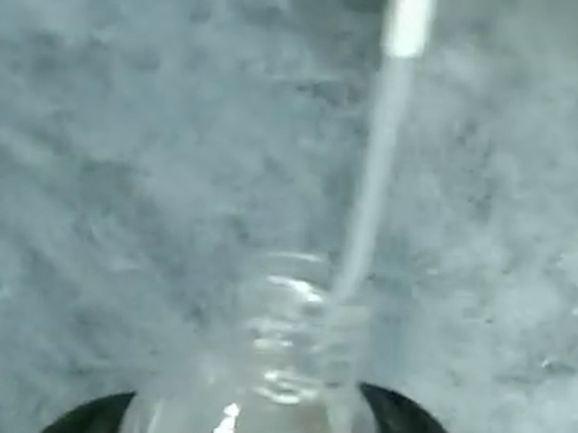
Input: Can you measure the spot at pixel (468, 179) to the spot at pixel (124, 274)? (in centimetres) Tell me briefly.
Output: Roughly 5.4 cm.
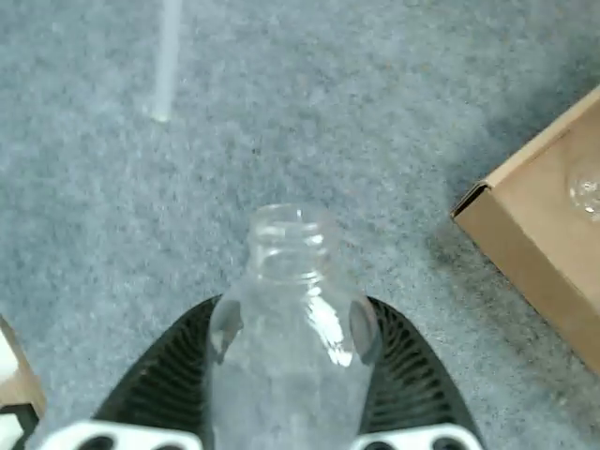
Input: Can you measure the spot at pixel (427, 121) to the spot at pixel (490, 319)? (in centimetres) Tell me briefly.
Output: Roughly 11.7 cm.
